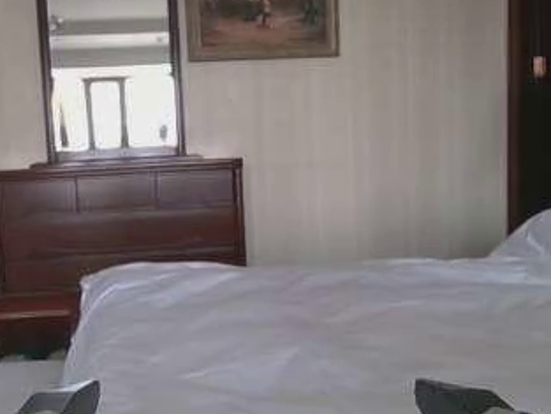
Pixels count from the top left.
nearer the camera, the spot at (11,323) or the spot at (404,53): the spot at (11,323)
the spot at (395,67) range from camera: 383 cm
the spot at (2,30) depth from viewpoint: 339 cm
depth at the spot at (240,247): 324 cm
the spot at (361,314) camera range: 118 cm
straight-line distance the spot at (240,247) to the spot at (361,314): 209 cm
